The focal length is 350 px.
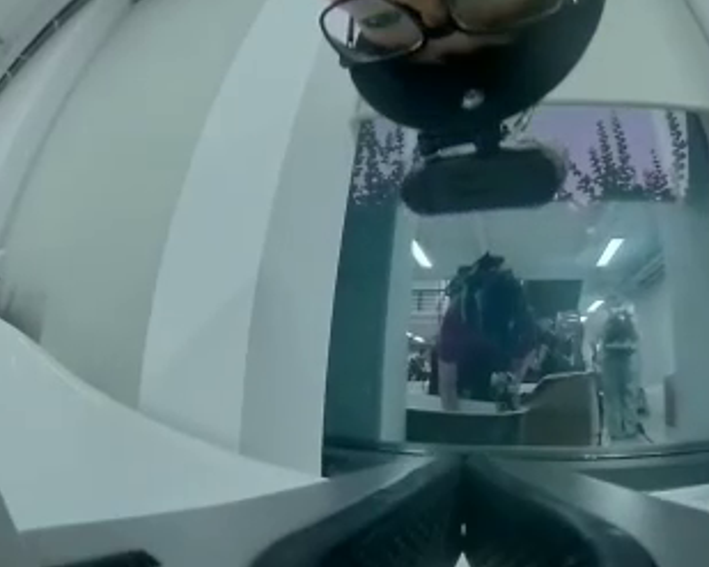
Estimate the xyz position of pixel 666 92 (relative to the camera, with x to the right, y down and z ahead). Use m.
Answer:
(0.548, -0.375, 0.418)

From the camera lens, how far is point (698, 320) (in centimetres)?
55.1

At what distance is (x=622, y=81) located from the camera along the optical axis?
1.512 feet

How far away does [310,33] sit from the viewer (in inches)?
22.70

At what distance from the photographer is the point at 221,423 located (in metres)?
0.425

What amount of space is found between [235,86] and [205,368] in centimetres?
48.6

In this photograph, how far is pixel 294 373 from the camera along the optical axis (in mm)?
525

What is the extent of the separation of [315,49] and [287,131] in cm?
18.4

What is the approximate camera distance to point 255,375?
1.464 feet

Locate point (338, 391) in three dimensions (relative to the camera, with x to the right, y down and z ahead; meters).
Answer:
(-0.046, 0.264, 0.853)

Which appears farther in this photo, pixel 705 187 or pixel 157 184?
pixel 157 184

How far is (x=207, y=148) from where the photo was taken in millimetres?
577

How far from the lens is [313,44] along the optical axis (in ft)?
1.842

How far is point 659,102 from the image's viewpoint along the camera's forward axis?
420 millimetres

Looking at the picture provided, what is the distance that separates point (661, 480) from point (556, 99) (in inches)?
27.96

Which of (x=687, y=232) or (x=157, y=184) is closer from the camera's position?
(x=687, y=232)

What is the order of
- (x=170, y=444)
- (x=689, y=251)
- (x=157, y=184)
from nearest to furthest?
1. (x=170, y=444)
2. (x=689, y=251)
3. (x=157, y=184)

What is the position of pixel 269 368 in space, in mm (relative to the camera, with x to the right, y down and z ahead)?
(-116, 112, 473)

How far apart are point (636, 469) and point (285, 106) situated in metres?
0.829

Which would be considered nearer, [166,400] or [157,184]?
[166,400]

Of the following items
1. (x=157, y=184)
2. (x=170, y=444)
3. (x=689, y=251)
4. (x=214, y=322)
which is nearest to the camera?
(x=170, y=444)

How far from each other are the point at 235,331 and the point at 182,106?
0.849 metres

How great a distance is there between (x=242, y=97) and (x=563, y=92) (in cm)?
57.5
